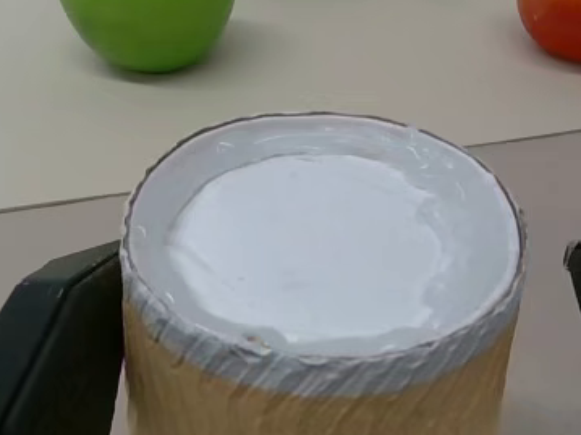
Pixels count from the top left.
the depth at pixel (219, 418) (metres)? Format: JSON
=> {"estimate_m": 0.071}
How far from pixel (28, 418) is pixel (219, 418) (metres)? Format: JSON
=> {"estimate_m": 0.020}
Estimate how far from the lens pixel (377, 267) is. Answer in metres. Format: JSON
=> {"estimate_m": 0.081}
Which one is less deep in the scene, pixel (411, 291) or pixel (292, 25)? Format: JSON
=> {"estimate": "pixel (411, 291)"}
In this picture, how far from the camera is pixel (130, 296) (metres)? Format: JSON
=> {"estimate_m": 0.078}
